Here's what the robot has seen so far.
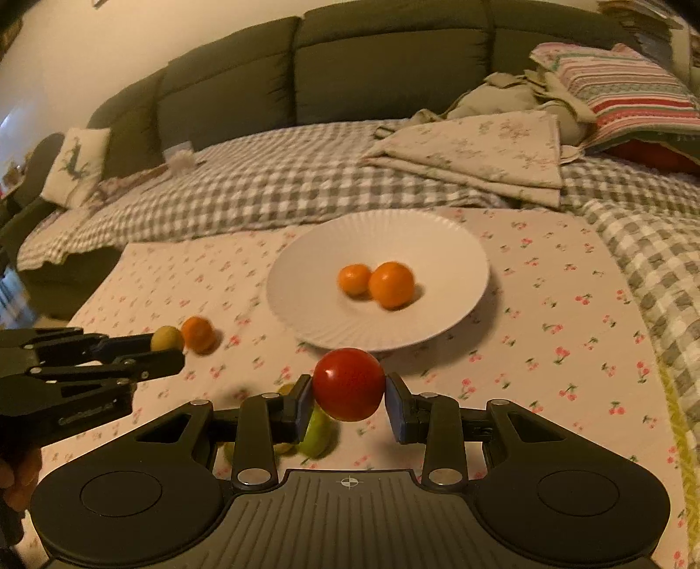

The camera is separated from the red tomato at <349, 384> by 5.0 inches.
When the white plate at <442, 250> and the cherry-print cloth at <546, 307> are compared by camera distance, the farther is the white plate.
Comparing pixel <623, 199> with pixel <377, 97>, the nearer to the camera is pixel <623, 199>.
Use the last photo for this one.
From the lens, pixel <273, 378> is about 10.9 inches away.
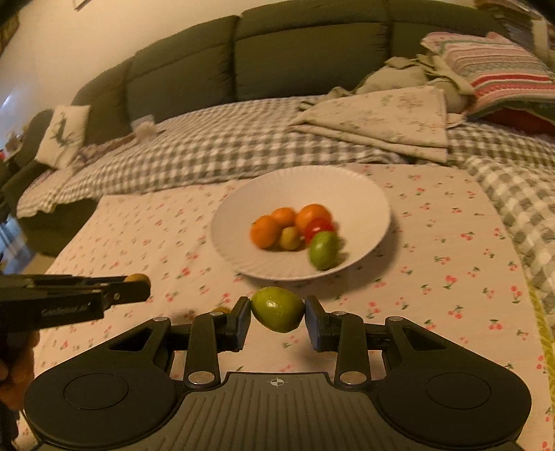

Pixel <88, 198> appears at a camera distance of 23.5 inches.
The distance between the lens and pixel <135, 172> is 21.0 inches.
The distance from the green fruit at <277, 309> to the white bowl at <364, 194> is 9.2 inches.
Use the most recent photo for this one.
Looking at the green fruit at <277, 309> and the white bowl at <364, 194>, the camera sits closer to the green fruit.
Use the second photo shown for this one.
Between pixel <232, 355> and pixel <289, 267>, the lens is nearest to pixel <232, 355>.
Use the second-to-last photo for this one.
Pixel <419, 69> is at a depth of 27.7 inches.
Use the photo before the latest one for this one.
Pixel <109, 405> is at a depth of 5.0 inches.
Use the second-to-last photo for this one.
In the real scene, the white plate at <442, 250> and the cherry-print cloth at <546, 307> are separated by 4.9 inches, point to point.
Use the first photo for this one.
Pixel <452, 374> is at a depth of 9.7 inches.
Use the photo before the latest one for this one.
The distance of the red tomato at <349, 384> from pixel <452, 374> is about 5.8 inches.
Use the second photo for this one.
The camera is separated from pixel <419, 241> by 10.6 inches.
